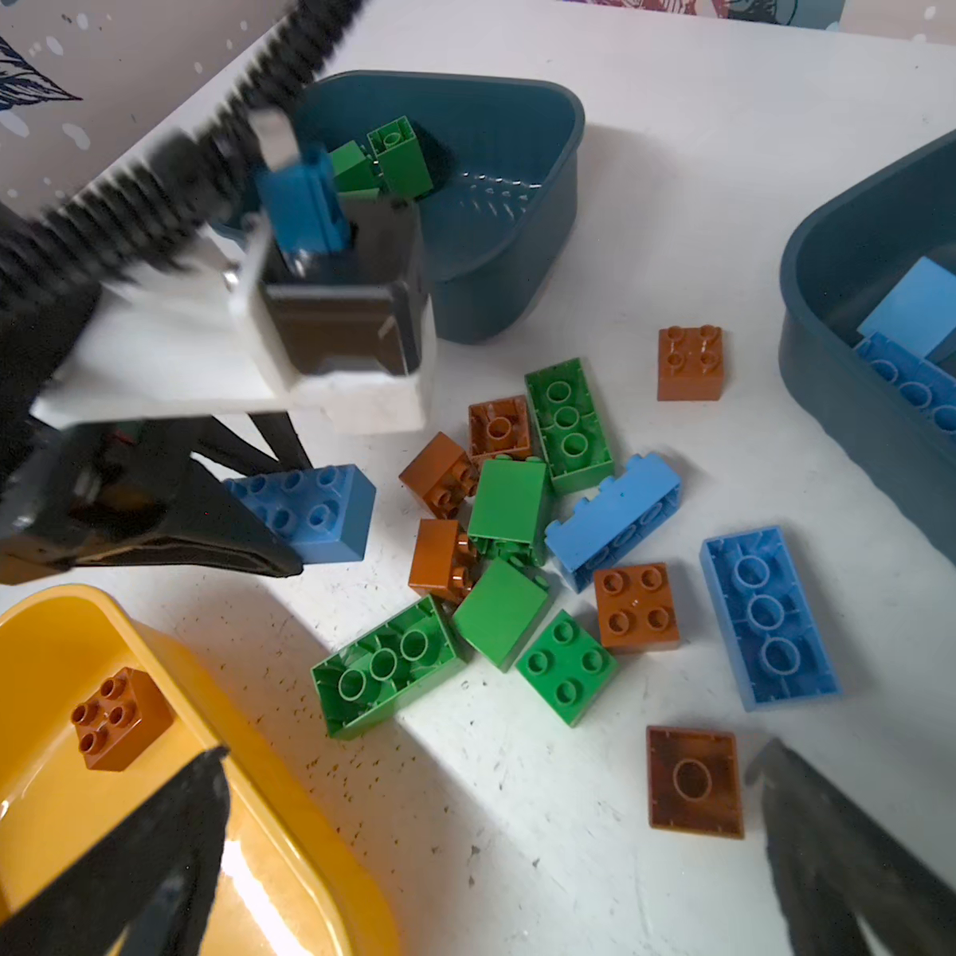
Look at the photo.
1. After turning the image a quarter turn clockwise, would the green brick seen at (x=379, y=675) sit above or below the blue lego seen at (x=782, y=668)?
Above
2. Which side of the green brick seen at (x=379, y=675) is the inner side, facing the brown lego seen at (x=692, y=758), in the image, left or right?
Right
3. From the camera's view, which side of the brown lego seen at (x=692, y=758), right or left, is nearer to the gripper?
Left
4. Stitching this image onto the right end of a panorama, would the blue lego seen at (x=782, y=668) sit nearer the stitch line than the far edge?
No
